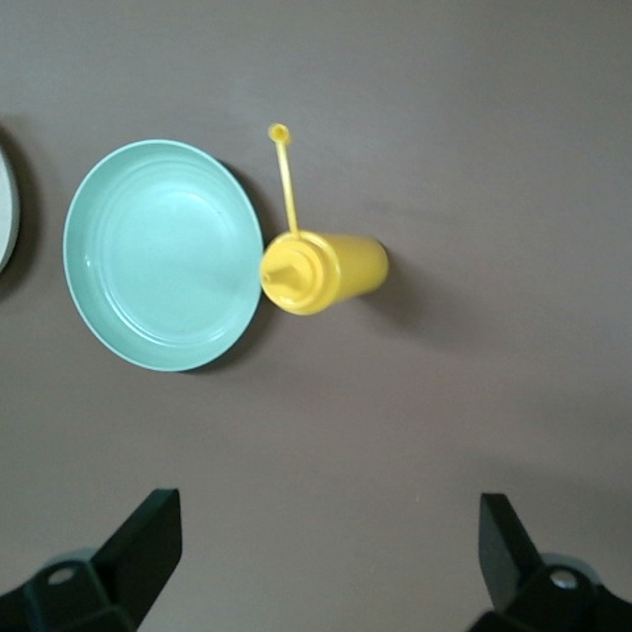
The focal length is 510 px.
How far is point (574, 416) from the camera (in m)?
0.393
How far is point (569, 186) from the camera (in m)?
0.374
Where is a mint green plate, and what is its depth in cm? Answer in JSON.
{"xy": [161, 236], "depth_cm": 45.8}
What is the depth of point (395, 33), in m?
0.391
